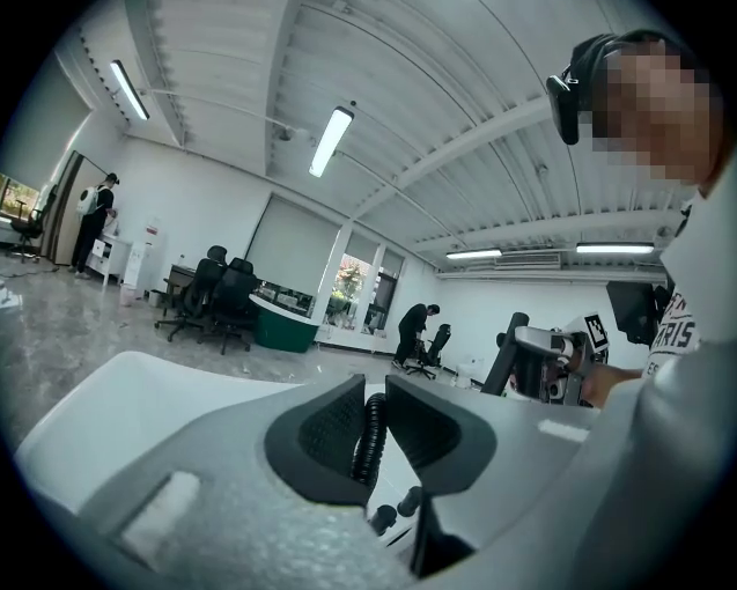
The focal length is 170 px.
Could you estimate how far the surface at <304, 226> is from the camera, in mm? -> 3284 millimetres
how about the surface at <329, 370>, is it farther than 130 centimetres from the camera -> Yes
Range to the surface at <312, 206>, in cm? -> 320.6 centimetres
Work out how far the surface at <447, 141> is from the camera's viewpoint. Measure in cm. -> 135.7 centimetres
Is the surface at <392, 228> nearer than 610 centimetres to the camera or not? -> Yes
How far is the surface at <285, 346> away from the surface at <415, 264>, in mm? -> 3675 millimetres
